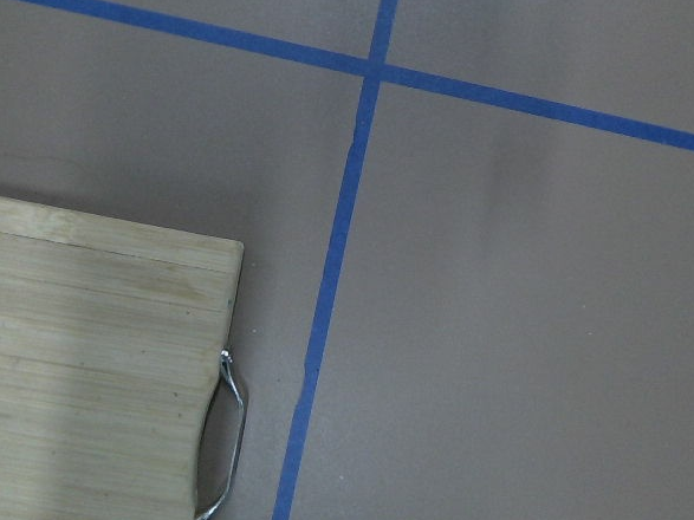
[request] what is distance of pixel (101, 326) to the camera
No need to be exact.
[reply] 31 centimetres
[request] How far from the camera would you say pixel (368, 433) is? No need to be exact.
[reply] 34 centimetres
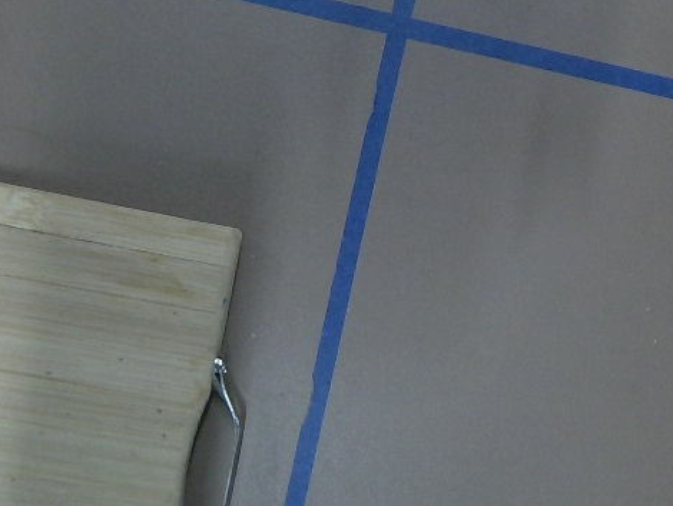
[request] what is distance of pixel (645, 106) to the camera
No need to be exact.
[reply] 34 centimetres
[request] How far from the camera would you say pixel (241, 174) is? No need to be exact.
[reply] 34 centimetres
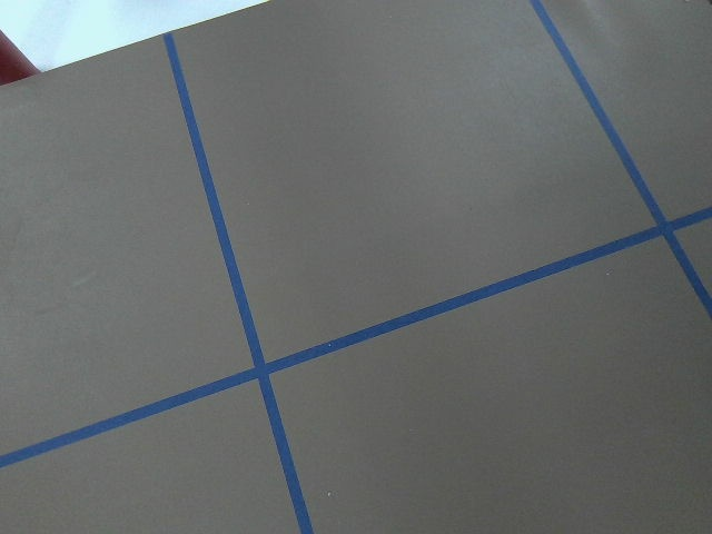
[request] what is distance of pixel (219, 249) to the camera
No need to be exact.
[reply] 50 centimetres
[request] How far from the camera would you say pixel (455, 50) is? No need to be exact.
[reply] 56 centimetres
